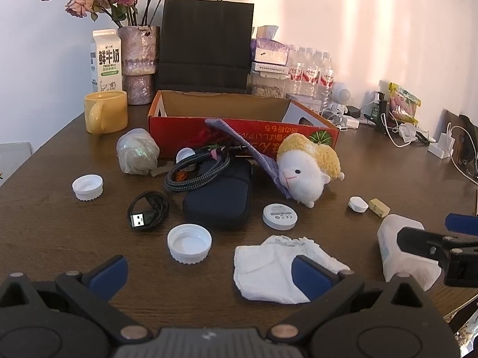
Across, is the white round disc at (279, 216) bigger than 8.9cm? nope
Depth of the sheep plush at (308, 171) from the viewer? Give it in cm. About 30.8cm from the camera.
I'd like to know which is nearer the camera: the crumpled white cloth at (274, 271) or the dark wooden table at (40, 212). the crumpled white cloth
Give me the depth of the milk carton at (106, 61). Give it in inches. Roughly 23.0in.
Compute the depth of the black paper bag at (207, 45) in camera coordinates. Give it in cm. It's about 63.6cm away.
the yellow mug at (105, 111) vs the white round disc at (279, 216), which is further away The yellow mug.
